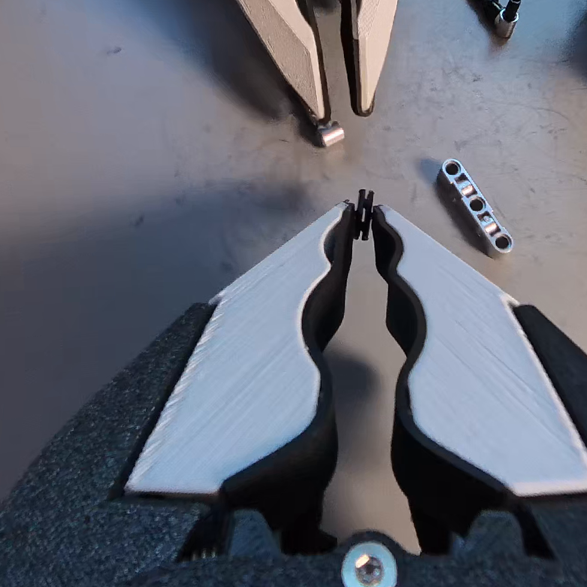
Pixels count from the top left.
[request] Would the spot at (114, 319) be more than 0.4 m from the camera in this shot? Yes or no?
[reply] no
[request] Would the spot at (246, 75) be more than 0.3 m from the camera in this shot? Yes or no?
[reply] no
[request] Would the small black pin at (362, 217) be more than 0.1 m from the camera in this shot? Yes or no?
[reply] yes
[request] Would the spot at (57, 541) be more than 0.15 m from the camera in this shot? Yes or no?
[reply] no
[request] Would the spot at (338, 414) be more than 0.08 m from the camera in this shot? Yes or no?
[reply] yes
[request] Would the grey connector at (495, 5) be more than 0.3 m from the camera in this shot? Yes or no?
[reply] no
